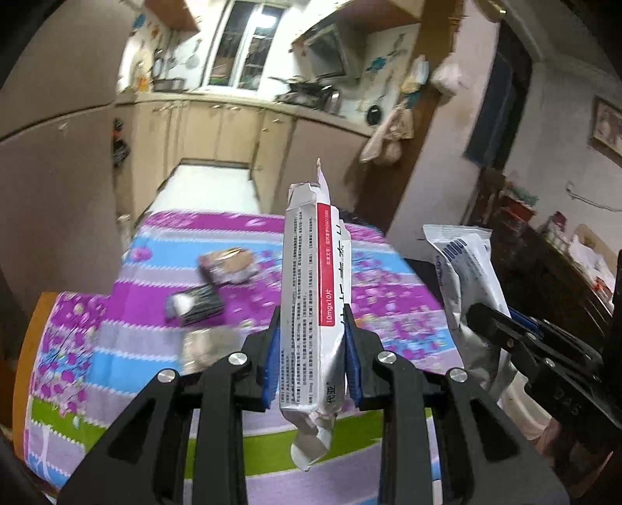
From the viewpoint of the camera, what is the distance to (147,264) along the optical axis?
311 mm

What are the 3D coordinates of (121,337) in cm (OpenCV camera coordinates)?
(-22.9, 9.7, 20.3)

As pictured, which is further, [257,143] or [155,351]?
[257,143]

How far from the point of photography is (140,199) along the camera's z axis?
109.6cm

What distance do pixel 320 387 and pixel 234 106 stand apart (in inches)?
104.42

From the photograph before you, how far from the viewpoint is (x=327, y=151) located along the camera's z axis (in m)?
1.177

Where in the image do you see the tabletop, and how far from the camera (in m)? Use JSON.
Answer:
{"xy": [388, 303], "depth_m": 0.404}

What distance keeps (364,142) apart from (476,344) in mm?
1284

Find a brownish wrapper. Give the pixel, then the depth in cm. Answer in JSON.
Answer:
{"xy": [229, 264], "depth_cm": 31.7}

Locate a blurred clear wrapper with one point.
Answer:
(205, 345)

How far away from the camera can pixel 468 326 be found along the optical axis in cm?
12.7

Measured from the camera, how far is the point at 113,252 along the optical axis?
2.215 ft

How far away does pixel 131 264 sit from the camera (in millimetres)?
296

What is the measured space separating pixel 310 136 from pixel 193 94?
1.819m

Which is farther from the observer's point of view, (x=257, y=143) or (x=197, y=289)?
(x=257, y=143)

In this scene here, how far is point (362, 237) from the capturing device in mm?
590

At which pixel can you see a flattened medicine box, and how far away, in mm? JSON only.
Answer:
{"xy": [314, 306], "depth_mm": 97}

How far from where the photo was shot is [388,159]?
1.062m

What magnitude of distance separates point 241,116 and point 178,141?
0.720 meters

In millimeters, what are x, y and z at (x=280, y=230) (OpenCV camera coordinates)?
(-70, -56, 510)

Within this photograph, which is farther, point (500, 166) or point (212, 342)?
point (500, 166)

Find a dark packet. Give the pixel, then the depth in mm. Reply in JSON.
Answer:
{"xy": [196, 306], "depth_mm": 257}
